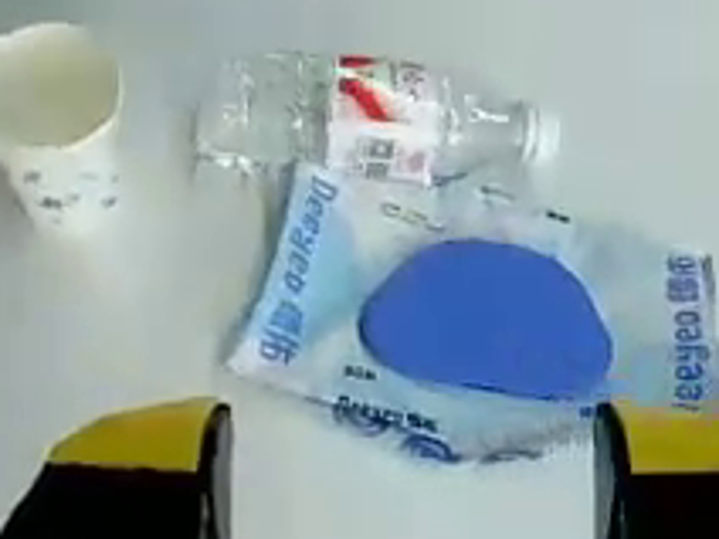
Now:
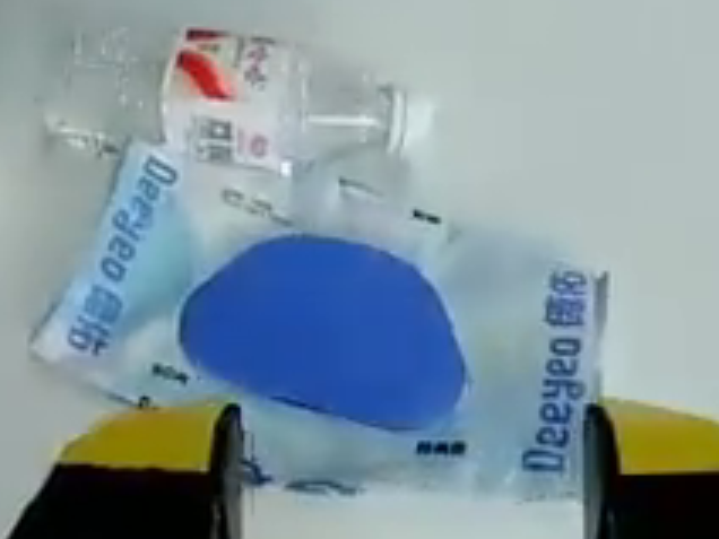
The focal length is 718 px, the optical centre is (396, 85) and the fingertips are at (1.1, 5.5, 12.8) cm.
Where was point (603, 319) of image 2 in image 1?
[713, 294]
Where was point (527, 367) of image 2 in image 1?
[660, 338]
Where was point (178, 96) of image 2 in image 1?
[344, 119]
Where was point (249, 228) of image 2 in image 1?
[409, 237]
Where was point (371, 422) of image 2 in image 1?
[541, 395]
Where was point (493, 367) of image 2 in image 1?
[633, 340]
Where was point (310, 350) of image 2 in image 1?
[480, 340]
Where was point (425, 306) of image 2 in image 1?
[571, 293]
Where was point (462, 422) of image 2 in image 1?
[614, 387]
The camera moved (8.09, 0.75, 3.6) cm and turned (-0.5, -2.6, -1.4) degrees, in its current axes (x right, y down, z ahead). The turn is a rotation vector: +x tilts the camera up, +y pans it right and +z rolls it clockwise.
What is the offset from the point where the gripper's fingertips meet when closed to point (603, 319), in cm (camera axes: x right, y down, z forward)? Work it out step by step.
Match in image 1: (713, 294)
Lens distortion: too large to triangulate
Depth ≈ 26.8 cm
Right of the camera ≈ 8.3 cm
Down from the camera ≈ 9.4 cm
From the fingertips = (right, down, depth) − fingertips = (8.3, 9.4, 26.8) − (1.1, 5.5, 12.8) = (7.2, 3.9, 14.0) cm
Would the fingertips close on that exact spot? no
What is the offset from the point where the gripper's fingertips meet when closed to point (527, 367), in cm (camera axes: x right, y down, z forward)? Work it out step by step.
Match in image 1: (660, 338)
Lens distortion: too large to triangulate
Depth ≈ 25.7 cm
Right of the camera ≈ 5.0 cm
Down from the camera ≈ 10.8 cm
From the fingertips = (right, down, depth) − fingertips = (5.0, 10.8, 25.7) − (1.1, 5.5, 12.8) = (3.9, 5.3, 12.9) cm
Would the fingertips close on that exact spot? no
